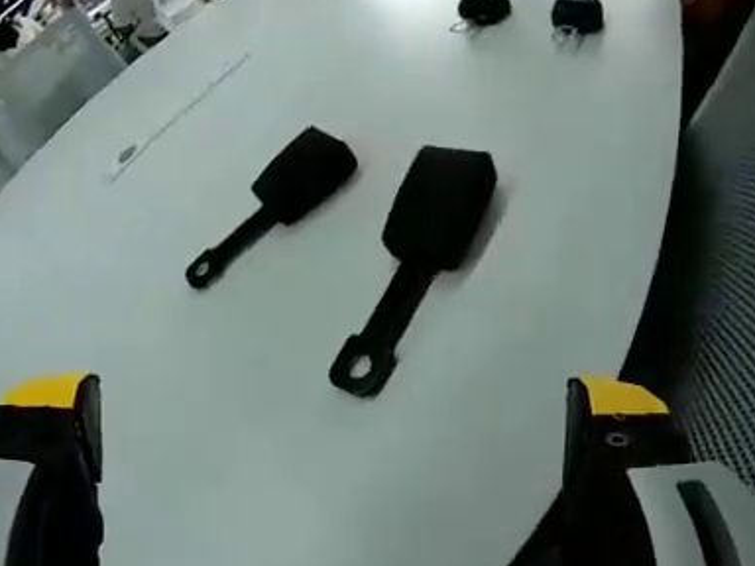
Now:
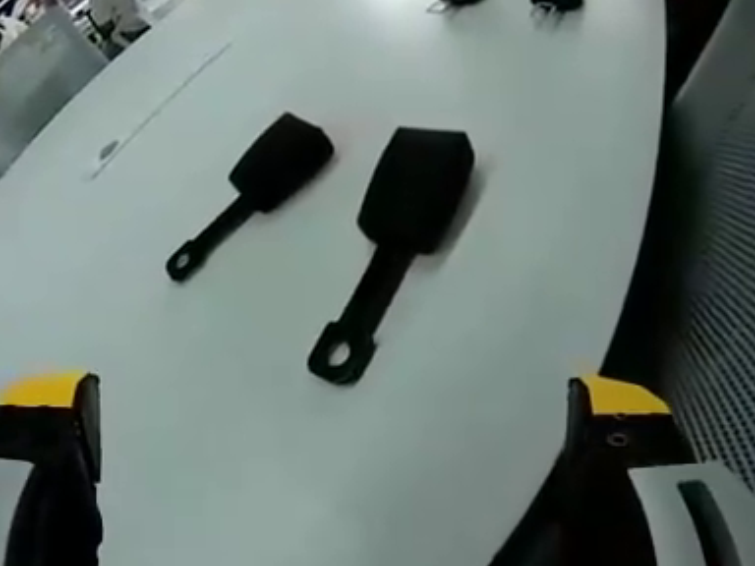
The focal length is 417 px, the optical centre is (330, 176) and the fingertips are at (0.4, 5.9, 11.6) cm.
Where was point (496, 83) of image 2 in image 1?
[518, 104]
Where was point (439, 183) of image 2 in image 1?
[462, 202]
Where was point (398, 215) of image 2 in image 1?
[422, 232]
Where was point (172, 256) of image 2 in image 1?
[191, 264]
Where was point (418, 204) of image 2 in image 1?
[441, 222]
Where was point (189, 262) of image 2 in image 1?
[209, 270]
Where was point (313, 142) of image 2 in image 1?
[337, 156]
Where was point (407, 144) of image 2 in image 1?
[433, 162]
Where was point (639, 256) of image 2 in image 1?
[654, 276]
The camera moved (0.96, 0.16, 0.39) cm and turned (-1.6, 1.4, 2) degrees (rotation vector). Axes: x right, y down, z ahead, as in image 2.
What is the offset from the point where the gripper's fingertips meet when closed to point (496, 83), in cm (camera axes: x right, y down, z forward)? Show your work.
Same point in image 1: (518, 104)
Lens distortion: too large to triangulate
Estimated depth ≈ 30.0 cm
Right of the camera ≈ 12.9 cm
Down from the camera ≈ -7.3 cm
Offset = (right, down, depth) − fingertips = (12.9, -7.3, 30.0) − (0.4, 5.9, 11.6) = (12.5, -13.2, 18.4) cm
Would closing now pinch that exact spot? no
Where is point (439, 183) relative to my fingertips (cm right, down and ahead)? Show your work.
Same point in image 1: (462, 202)
Lens distortion: too large to triangulate
Estimated depth ≈ 22.2 cm
Right of the camera = (x − centre x) × depth ÷ focal length = (439 − 330) × 22.2 ÷ 417 = 5.8 cm
Down from the camera = (y − centre y) × depth ÷ focal length = (183 − 176) × 22.2 ÷ 417 = 0.4 cm
Offset = (right, down, depth) − fingertips = (5.8, 0.4, 22.2) − (0.4, 5.9, 11.6) = (5.4, -5.5, 10.6) cm
Would closing now pinch that exact spot? no
